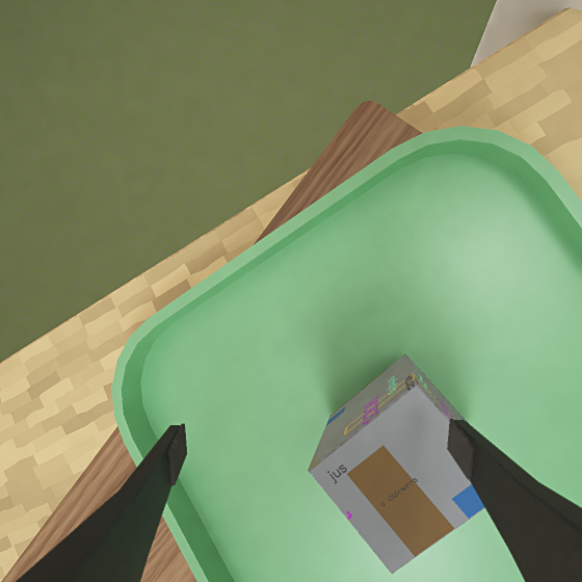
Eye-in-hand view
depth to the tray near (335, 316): 24.5 centimeters
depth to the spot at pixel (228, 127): 120.8 centimeters
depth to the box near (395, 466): 16.1 centimeters
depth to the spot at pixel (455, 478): 15.6 centimeters
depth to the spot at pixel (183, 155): 124.2 centimeters
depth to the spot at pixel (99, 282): 131.3 centimeters
